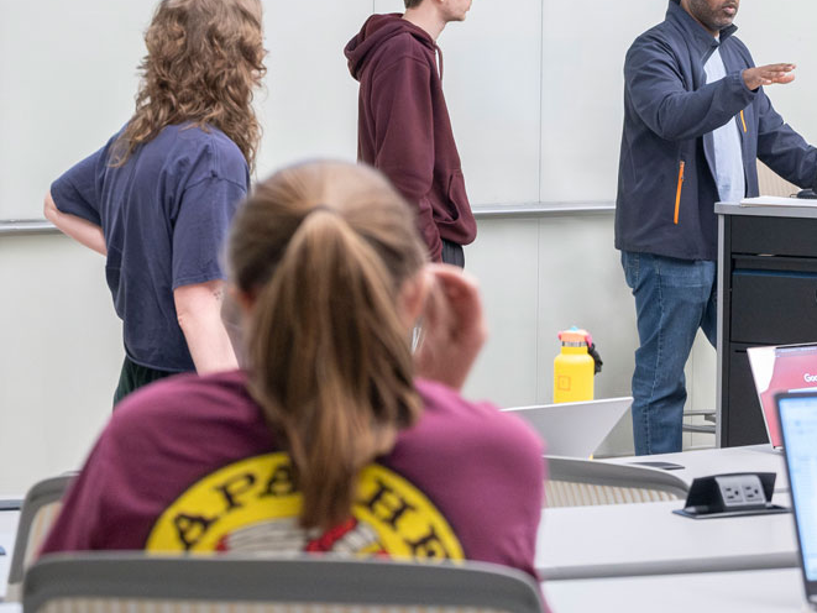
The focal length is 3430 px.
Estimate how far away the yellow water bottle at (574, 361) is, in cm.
893.0
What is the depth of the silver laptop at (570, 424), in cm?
747.6
